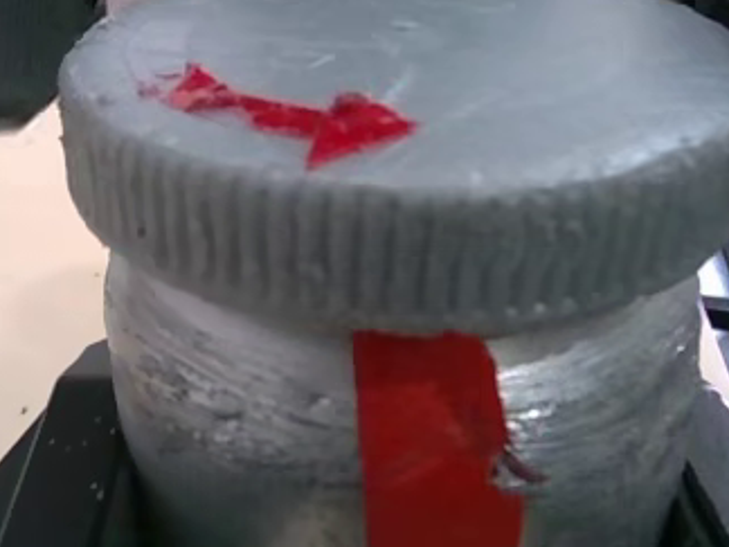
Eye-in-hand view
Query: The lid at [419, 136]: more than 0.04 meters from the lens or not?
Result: yes
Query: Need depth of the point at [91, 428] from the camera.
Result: 0.069 meters
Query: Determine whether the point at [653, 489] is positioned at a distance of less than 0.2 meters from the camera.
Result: yes
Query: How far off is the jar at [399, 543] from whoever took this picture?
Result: 0.058 meters
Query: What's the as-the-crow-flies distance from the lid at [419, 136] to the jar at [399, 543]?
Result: 0.026 meters
